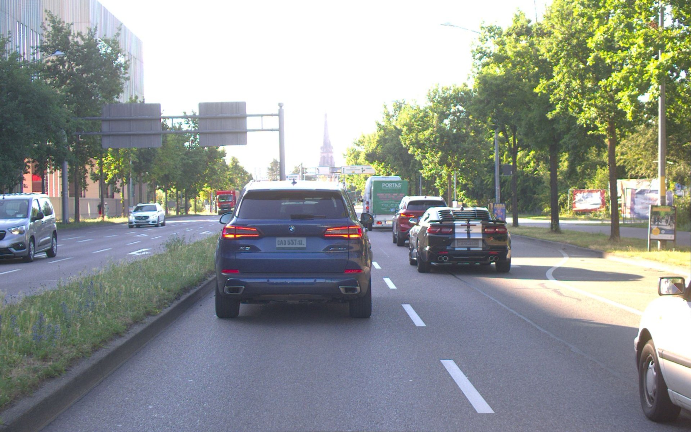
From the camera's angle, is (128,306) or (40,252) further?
(40,252)

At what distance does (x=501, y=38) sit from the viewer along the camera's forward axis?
47333 mm

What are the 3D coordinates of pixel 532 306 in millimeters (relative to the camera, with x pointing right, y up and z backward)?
(2707, -1343, -17602)

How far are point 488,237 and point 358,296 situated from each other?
9.82 meters

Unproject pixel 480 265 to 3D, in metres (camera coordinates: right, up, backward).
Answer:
(2.73, -1.06, -24.52)

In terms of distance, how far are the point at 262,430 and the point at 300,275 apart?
19.8ft

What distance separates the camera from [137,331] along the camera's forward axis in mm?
12476

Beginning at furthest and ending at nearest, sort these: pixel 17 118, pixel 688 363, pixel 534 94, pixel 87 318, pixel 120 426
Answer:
1. pixel 17 118
2. pixel 534 94
3. pixel 87 318
4. pixel 120 426
5. pixel 688 363

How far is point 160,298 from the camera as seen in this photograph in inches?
614

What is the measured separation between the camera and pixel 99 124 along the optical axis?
7620 cm

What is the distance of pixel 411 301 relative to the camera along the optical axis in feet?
60.3

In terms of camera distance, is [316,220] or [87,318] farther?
[316,220]

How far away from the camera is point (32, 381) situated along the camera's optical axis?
8711mm

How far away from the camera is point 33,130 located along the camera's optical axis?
2539 inches

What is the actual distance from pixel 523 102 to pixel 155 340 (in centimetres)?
3589

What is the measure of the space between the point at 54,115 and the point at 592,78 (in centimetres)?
3847

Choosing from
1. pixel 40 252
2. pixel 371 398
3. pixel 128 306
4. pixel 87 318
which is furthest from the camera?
pixel 40 252

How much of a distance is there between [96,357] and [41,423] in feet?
8.72

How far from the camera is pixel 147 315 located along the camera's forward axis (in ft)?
44.3

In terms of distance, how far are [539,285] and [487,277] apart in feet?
8.13

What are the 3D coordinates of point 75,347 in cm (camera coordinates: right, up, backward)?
(-238, -120, -1096)

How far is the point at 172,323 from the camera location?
563 inches

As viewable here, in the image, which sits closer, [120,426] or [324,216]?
[120,426]
